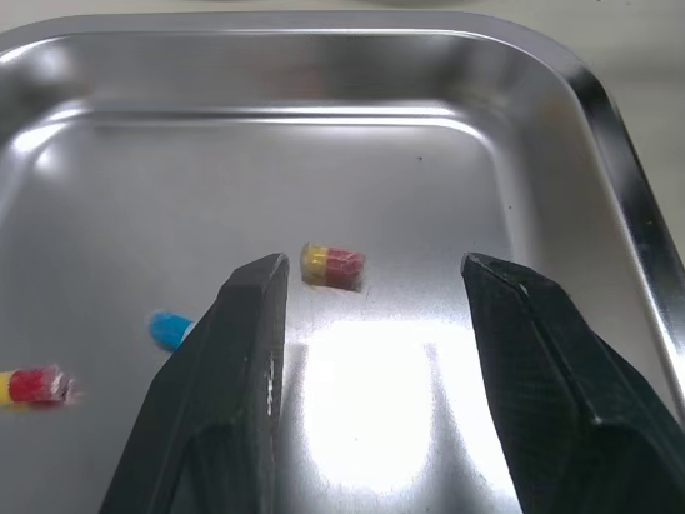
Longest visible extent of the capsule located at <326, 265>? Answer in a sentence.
The physical length of the capsule located at <326, 265> comes to roughly 0.7 inches.
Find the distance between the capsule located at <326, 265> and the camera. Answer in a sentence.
Judging by eye, the capsule located at <326, 265> is 5.1 inches from the camera.
